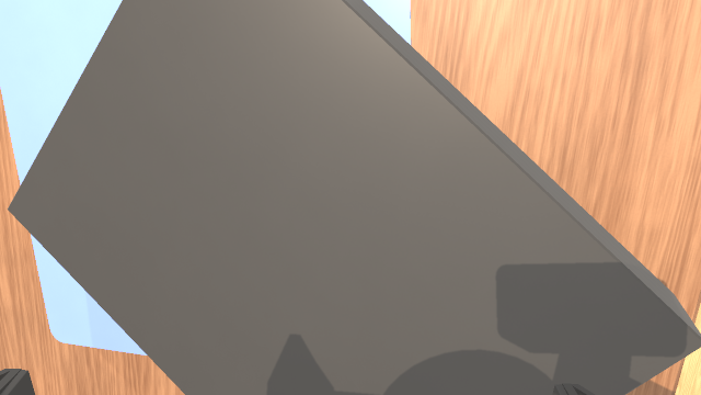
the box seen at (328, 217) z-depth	20.7 centimetres
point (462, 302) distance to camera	19.8 centimetres
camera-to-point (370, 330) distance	21.3 centimetres
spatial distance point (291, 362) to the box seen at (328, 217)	7.3 centimetres
